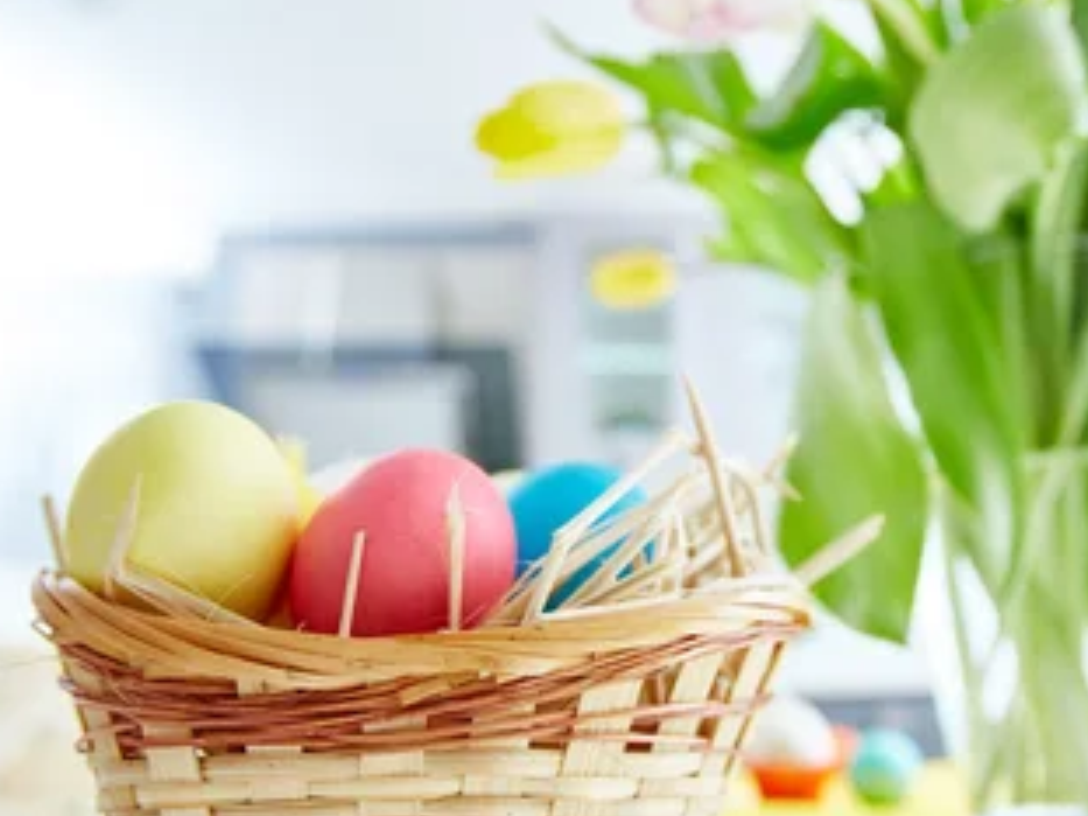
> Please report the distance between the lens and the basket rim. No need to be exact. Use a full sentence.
The range from the camera to the basket rim is 12 inches.
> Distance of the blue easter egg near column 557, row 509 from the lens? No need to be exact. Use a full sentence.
The distance between the camera and the blue easter egg near column 557, row 509 comes out to 15 inches.
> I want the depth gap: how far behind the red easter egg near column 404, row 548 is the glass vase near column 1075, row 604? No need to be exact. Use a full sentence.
Along the optical axis, the glass vase near column 1075, row 604 lies beyond the red easter egg near column 404, row 548 by 7 inches.
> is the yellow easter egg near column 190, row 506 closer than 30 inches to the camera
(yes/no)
yes
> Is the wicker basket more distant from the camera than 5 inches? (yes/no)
yes
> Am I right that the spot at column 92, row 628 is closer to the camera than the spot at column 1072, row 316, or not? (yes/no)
yes
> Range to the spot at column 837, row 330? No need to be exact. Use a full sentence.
As far as I can tell, the spot at column 837, row 330 is 20 inches from the camera.
